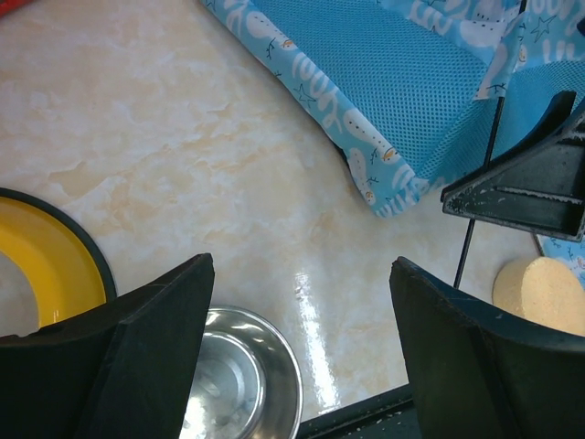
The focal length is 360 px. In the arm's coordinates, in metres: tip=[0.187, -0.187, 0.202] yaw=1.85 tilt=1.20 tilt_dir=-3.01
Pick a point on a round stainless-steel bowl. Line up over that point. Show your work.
Round stainless-steel bowl: pixel (247, 389)
Going straight down, the gripper lands at: (226, 301)
Error right in the image ≈ 0.023 m
Error up in the image ≈ -0.073 m
Image right, in the arm's axes = (cos(yaw), sin(yaw)) = (cos(1.85), sin(1.85)) = (-0.276, 0.961)
Image up, in the arm's axes = (-sin(yaw), cos(yaw)) = (-0.961, -0.276)
Move = error right × image right + error up × image up = 0.023 × (-0.276, 0.961) + (-0.073) × (-0.961, -0.276) = (0.064, 0.042) m
Goal = tip + move = (0.187, -0.187) + (0.064, 0.042) = (0.251, -0.145) m
Length of the move = √(0.064² + 0.042²) = 0.077 m
Lined up to begin with (within 0.02 m)? 0.077 ≥ 0.02, so no
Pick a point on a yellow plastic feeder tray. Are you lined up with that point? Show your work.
Yellow plastic feeder tray: pixel (64, 265)
Going straight down, the gripper lands at: (226, 301)
Error right in the image ≈ -0.123 m
Error up in the image ≈ 0.019 m
Image right, in the arm's axes = (cos(yaw), sin(yaw)) = (cos(1.85), sin(1.85)) = (-0.276, 0.961)
Image up, in the arm's axes = (-sin(yaw), cos(yaw)) = (-0.961, -0.276)
Move = error right × image right + error up × image up = -0.123 × (-0.276, 0.961) + 0.019 × (-0.961, -0.276) = (0.016, -0.123) m
Goal = tip + move = (0.187, -0.187) + (0.016, -0.123) = (0.203, -0.310) m
Length of the move = √(0.016² + (-0.123)²) = 0.124 m
Lined up (within 0.02 m)? 0.124 ≥ 0.02, so no
